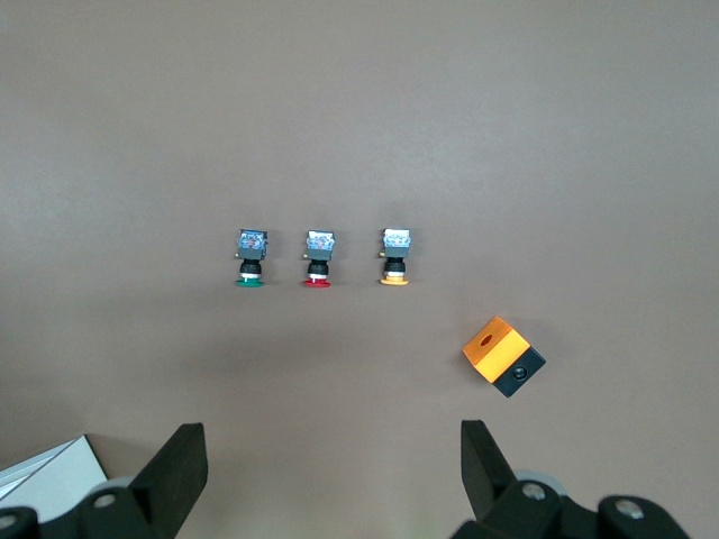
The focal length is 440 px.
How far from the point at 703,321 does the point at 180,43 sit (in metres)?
0.85

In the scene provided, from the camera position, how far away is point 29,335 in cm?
64.4

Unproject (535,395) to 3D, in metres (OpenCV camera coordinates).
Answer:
(0.263, 0.189, 0.658)

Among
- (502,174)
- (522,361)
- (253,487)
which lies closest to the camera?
(522,361)

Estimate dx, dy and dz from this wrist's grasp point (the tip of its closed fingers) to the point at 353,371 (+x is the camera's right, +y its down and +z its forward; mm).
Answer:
(-3, 90, 489)

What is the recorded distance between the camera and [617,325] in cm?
64.0

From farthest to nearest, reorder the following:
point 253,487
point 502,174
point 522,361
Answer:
point 253,487, point 502,174, point 522,361

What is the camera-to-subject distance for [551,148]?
0.60 m

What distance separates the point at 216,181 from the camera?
612 millimetres

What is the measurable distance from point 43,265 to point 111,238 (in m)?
0.11

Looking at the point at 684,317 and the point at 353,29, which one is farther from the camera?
the point at 684,317

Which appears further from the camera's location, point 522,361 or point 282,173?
point 282,173

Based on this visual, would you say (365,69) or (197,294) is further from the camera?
(197,294)

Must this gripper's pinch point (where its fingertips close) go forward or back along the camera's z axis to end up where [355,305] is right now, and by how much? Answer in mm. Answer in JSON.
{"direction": "forward", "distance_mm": 474}

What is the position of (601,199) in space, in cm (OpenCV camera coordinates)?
(34.0, -10.2, 61.3)

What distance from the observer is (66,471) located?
60.6 cm

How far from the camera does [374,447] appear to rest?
671 millimetres

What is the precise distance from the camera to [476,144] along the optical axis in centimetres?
60.3

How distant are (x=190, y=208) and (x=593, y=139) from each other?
1.887 feet

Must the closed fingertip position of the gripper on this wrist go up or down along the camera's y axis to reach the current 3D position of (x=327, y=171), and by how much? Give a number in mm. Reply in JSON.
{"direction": "up", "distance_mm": 200}

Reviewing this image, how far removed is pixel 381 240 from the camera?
62.4cm

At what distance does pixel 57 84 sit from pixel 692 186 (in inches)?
35.35

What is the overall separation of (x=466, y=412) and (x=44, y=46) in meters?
0.79

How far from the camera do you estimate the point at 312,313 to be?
0.64 m

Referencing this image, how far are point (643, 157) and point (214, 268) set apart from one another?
0.63 metres

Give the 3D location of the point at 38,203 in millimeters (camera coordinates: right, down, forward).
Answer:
(-463, -97, 616)

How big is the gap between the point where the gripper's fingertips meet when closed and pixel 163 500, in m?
0.06
